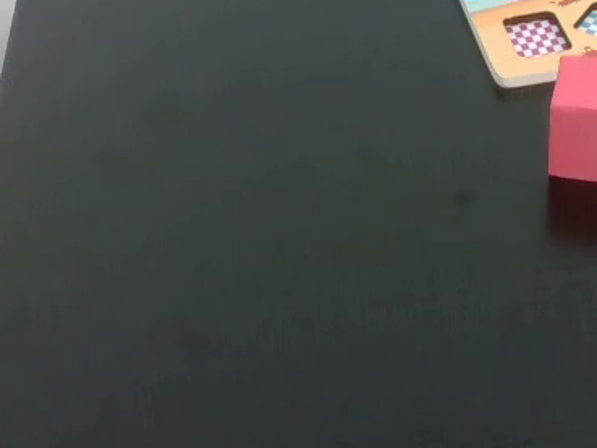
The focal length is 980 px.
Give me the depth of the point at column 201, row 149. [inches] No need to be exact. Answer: 18
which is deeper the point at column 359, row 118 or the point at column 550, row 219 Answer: point at column 359, row 118
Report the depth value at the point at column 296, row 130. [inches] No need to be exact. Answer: 18
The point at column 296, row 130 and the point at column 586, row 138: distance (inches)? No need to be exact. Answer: 5
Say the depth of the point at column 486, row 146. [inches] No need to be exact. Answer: 17
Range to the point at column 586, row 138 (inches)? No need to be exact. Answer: 15
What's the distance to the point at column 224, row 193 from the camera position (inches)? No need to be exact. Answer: 17
